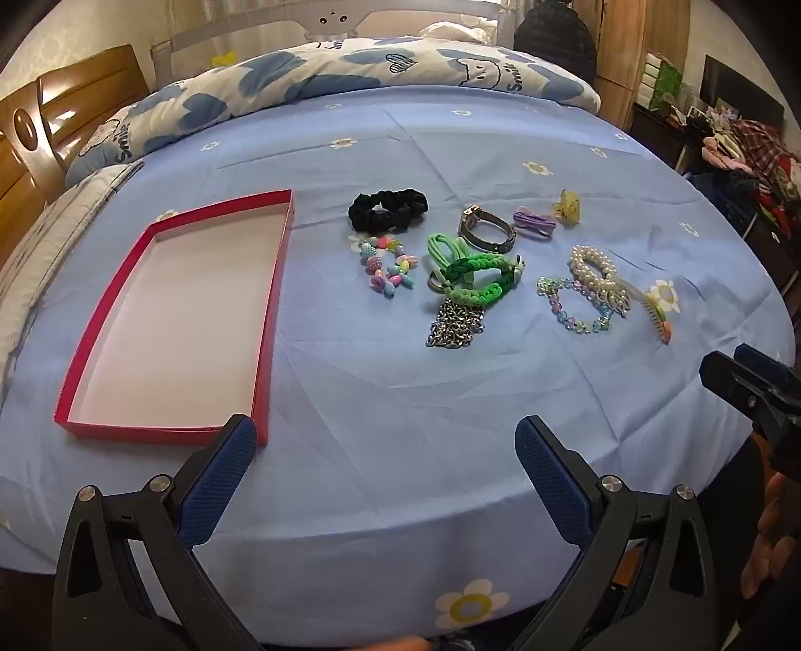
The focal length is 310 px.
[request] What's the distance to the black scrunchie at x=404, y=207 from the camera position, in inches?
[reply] 11.8 inches.
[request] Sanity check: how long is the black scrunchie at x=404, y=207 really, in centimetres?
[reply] 8.2 centimetres.
